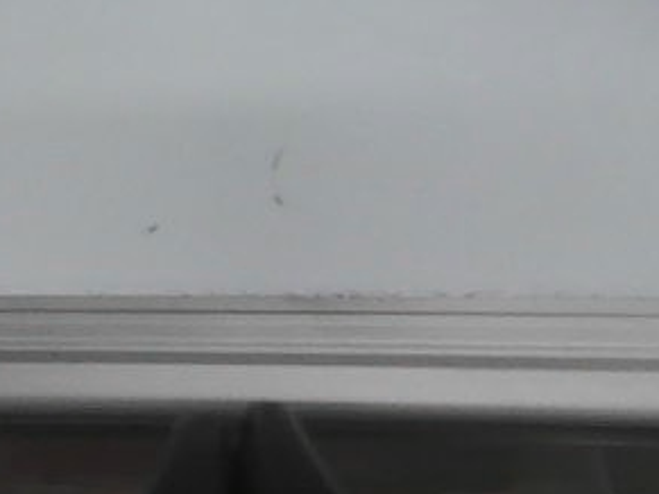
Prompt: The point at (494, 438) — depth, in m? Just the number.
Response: 0.198

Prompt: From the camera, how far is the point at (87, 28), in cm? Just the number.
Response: 19.7

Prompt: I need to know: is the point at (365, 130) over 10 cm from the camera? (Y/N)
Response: Y.

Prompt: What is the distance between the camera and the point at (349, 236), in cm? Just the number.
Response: 19.4

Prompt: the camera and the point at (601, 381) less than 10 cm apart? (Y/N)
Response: N.

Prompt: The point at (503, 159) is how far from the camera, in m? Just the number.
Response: 0.194

